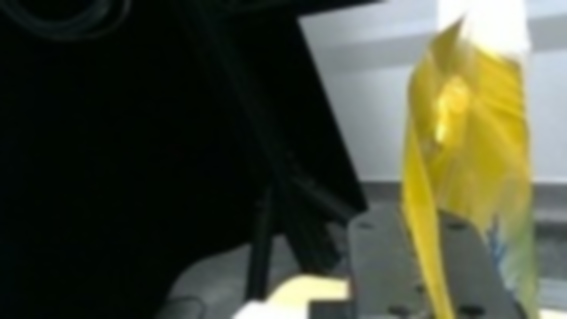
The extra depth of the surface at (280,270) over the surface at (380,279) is 174cm.
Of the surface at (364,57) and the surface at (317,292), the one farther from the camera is the surface at (364,57).
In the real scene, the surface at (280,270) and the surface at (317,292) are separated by 120cm, point to point.
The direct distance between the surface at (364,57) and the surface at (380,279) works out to 160cm.
